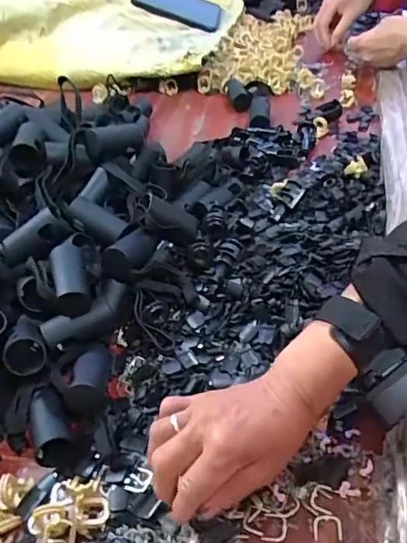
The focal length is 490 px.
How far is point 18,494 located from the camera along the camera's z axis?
0.376 meters

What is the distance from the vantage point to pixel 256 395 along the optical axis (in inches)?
12.72

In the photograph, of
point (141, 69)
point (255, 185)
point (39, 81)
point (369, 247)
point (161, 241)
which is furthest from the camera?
point (39, 81)

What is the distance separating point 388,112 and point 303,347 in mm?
492

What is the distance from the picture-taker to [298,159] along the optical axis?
64.9cm

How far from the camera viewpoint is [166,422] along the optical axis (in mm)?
331

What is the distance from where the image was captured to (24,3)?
96.0 centimetres

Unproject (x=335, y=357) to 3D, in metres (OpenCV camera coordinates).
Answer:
(0.089, 0.058, 0.322)

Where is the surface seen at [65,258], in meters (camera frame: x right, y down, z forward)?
(-0.121, -0.011, 0.435)

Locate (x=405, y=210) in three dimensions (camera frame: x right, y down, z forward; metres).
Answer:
(0.223, -0.066, 0.529)

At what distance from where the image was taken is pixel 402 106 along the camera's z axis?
703mm

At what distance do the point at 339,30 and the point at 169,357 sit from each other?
0.715 meters

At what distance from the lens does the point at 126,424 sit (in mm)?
389

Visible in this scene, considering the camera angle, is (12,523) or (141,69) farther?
(141,69)

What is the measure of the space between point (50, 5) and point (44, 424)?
835 millimetres

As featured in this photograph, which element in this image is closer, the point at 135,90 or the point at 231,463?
the point at 231,463

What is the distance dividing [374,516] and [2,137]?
554 mm

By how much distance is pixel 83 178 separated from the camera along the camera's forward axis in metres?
0.573

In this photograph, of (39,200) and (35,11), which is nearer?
(39,200)

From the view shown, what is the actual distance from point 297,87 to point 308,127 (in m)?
0.157

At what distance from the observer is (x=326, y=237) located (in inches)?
19.63

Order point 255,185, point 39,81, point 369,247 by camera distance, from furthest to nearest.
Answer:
1. point 39,81
2. point 255,185
3. point 369,247

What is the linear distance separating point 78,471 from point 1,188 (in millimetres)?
314
